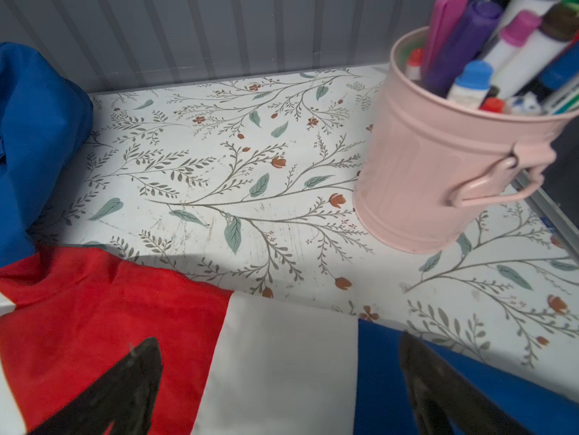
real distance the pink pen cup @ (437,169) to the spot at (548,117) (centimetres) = 4.6
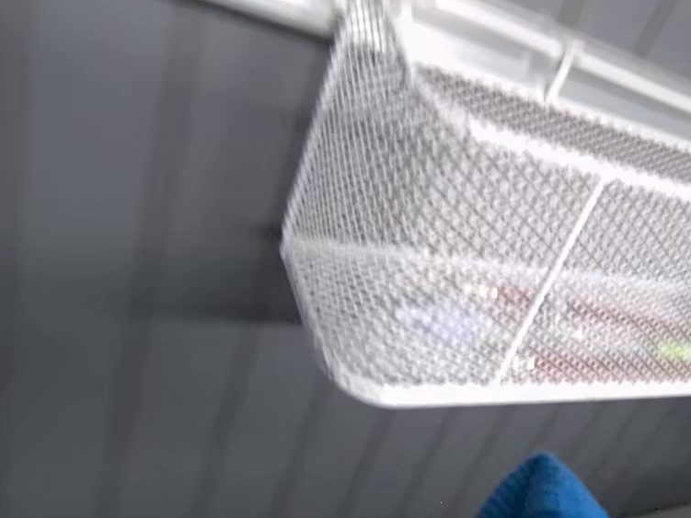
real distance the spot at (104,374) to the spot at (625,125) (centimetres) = 30.5
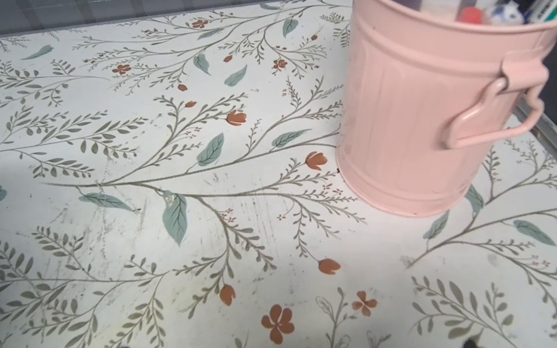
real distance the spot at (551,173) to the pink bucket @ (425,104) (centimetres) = 14.7
